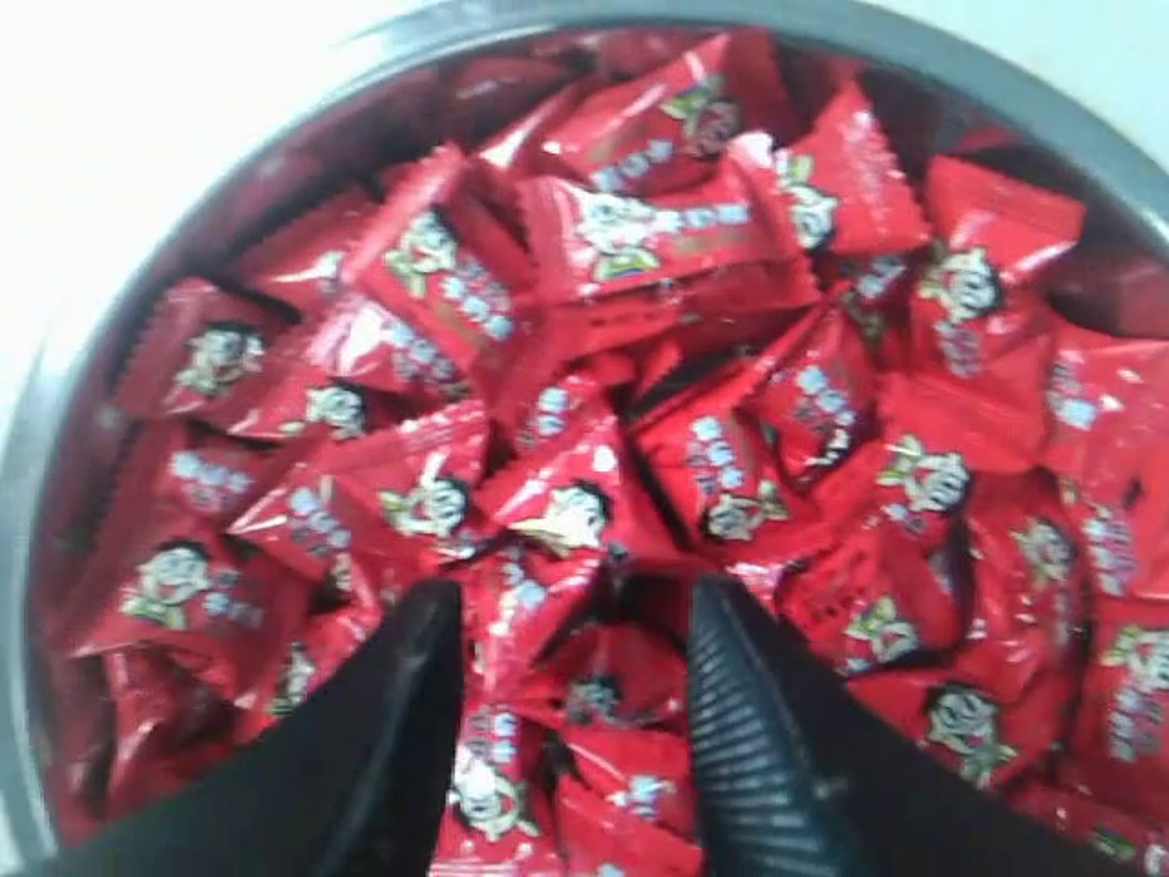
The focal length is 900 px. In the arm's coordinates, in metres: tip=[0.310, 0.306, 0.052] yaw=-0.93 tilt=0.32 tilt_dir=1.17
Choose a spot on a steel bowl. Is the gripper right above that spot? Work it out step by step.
Steel bowl: pixel (66, 428)
Spot straight below the gripper: (610, 563)
Offset right in the picture ≈ -0.096 m
Offset up in the picture ≈ 0.022 m
Picture right, in the arm's axes = (cos(yaw), sin(yaw)) = (cos(-0.93), sin(-0.93)) = (0.598, -0.802)
Picture up, in the arm's axes = (-sin(yaw), cos(yaw)) = (0.802, 0.598)
Move = offset right × picture right + offset up × picture up = -0.096 × (0.598, -0.802) + 0.022 × (0.802, 0.598) = (-0.040, 0.090) m
Target = tip + move = (0.310, 0.306) + (-0.040, 0.090) = (0.270, 0.396) m
Distance to move = √((-0.040)² + 0.090²) = 0.098 m
Lined up (within 0.02 m)? 0.098 ≥ 0.02, so no
